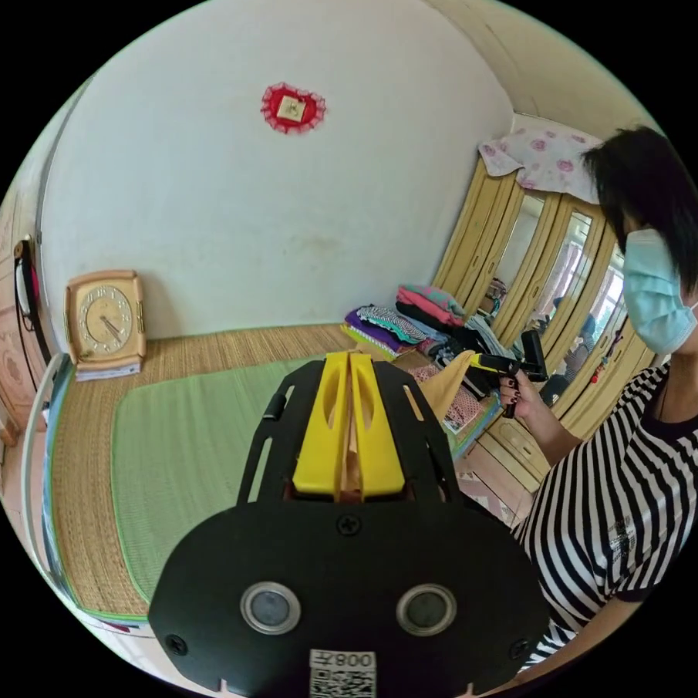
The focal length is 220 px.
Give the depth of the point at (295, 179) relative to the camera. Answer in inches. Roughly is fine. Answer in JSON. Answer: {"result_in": 24}
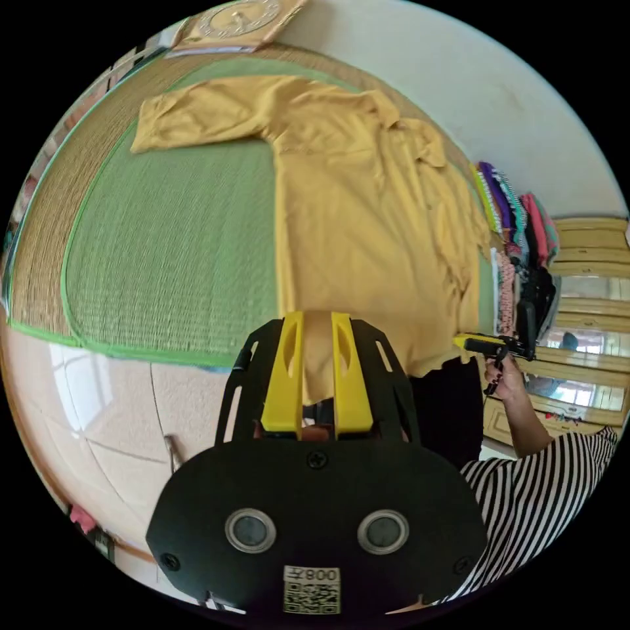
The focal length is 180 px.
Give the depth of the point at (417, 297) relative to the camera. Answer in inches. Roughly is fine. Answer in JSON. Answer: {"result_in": 10}
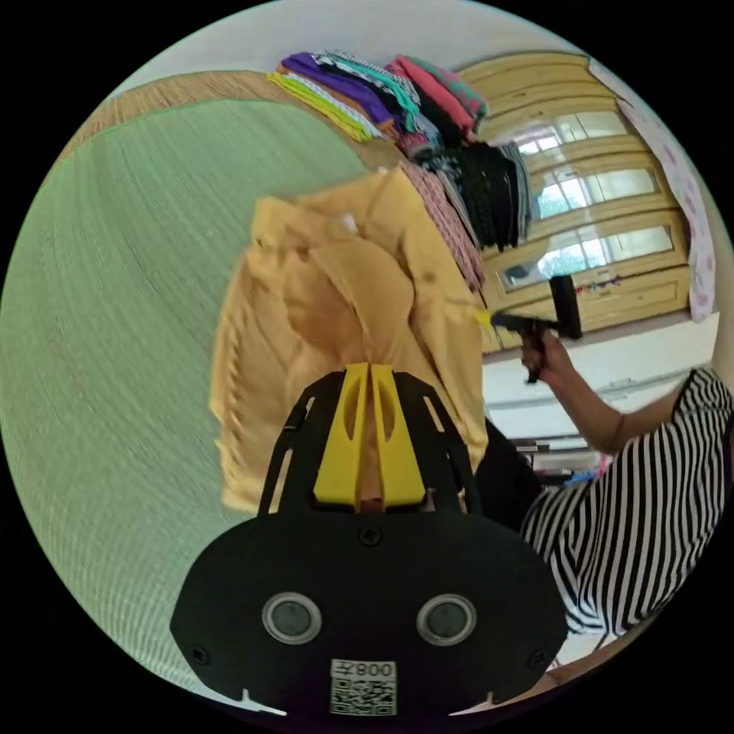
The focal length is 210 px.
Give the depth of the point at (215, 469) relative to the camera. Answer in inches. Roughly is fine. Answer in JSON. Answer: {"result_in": 4}
